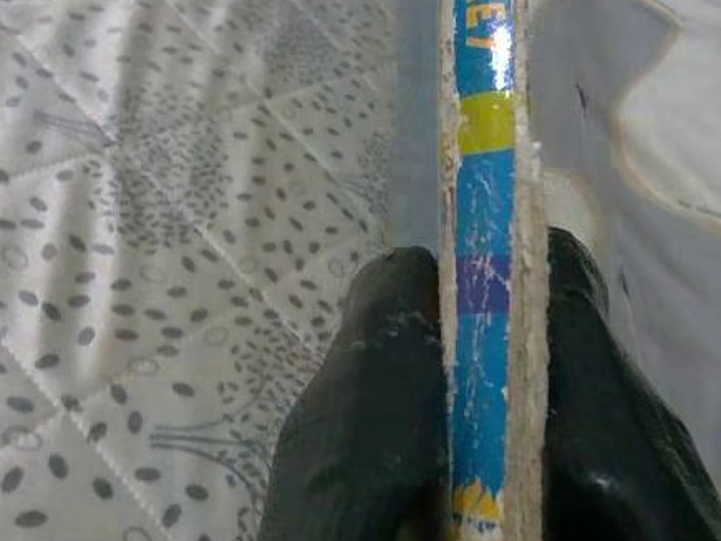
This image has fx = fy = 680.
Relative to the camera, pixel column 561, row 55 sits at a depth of forty-eight centimetres.
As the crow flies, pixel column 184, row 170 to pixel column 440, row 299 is thirty centimetres.
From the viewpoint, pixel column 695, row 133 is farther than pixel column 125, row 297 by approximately nine centimetres.
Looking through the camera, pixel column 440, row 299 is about seven centimetres away.
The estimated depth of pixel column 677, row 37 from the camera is forty-two centimetres.
